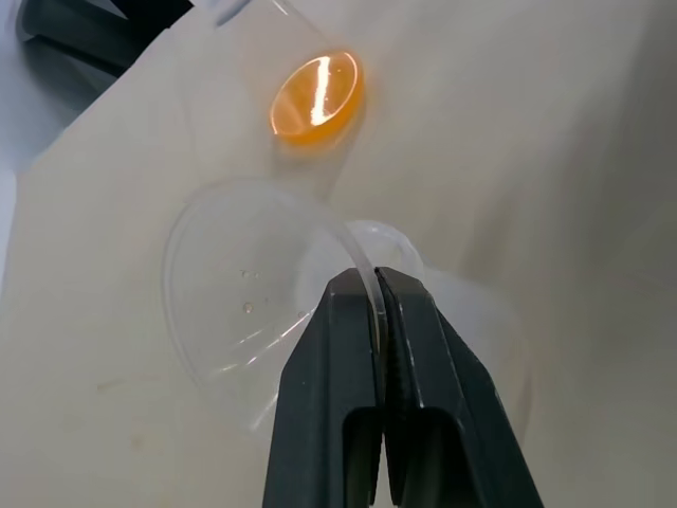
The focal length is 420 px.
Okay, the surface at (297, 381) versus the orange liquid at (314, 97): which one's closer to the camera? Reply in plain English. Of the surface at (297, 381) and the orange liquid at (314, 97), the camera is closer to the surface at (297, 381).
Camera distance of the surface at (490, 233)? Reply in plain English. Along the camera's viewing axis, the surface at (490, 233) is 20.7 cm out.
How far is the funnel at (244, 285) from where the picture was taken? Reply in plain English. The range from the camera to the funnel at (244, 285) is 14.1 cm.
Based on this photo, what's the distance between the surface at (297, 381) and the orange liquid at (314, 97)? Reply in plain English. The actual distance between the surface at (297, 381) and the orange liquid at (314, 97) is close to 29.2 cm.
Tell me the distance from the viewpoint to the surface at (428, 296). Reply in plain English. The scene depth at the surface at (428, 296) is 7.7 cm.
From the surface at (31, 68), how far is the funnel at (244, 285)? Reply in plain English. The actual distance between the surface at (31, 68) and the funnel at (244, 285) is close to 100.9 cm.
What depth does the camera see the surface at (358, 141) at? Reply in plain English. Along the camera's viewing axis, the surface at (358, 141) is 28.7 cm out.
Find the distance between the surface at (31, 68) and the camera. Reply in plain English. Judging by eye, the surface at (31, 68) is 84.8 cm from the camera.
